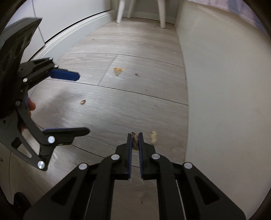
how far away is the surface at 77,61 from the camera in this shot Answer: 34.0 centimeters
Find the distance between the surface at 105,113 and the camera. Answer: 24.4 centimeters
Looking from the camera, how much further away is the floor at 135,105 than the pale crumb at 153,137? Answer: 3.6 centimeters
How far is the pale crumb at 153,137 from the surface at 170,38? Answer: 59.5 centimeters
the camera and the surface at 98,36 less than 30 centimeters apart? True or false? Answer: false
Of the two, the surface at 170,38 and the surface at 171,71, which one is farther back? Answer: the surface at 170,38
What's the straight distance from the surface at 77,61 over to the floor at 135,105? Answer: 31.4 centimeters
